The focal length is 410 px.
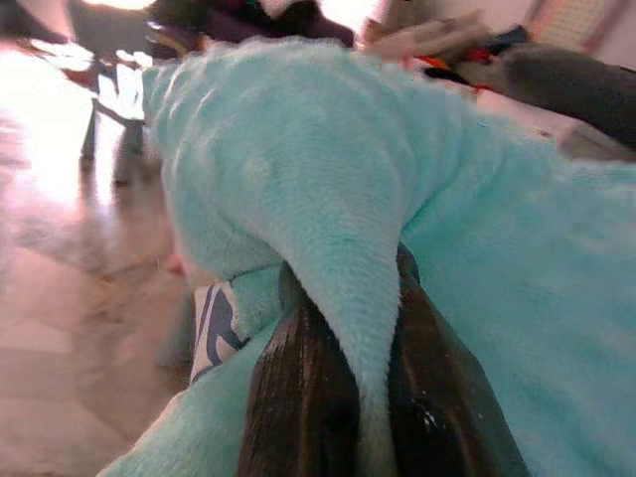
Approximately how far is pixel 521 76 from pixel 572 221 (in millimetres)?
1050

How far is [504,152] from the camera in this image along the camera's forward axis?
0.136m

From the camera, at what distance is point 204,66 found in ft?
0.432

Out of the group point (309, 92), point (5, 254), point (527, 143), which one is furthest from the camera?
point (5, 254)

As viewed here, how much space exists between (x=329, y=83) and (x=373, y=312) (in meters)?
0.062

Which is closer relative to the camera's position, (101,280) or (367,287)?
(367,287)

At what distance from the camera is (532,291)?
0.350 feet

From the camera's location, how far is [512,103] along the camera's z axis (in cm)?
112.2

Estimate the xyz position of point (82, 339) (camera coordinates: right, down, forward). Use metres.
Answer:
(-0.557, 0.233, 0.936)

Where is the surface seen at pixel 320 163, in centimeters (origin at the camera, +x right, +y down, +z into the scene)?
(0.0, -1.5, 7.9)

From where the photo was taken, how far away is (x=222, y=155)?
9.7 centimetres

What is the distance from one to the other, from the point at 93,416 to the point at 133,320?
247mm

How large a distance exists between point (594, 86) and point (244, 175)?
1.158 metres

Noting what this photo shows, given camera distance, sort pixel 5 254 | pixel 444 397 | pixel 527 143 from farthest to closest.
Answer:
pixel 5 254 > pixel 527 143 > pixel 444 397

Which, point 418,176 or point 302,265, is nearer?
point 302,265

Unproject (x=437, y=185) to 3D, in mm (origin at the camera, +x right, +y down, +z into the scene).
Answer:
(33, -15, 115)

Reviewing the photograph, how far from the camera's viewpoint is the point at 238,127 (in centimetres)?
9.7

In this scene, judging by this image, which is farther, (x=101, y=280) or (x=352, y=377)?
(x=101, y=280)

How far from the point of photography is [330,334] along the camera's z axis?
6.2 centimetres

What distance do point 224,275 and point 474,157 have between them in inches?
3.39

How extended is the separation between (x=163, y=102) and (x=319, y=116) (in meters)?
0.076

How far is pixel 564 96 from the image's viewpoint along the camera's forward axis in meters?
0.985

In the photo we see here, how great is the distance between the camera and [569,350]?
96mm
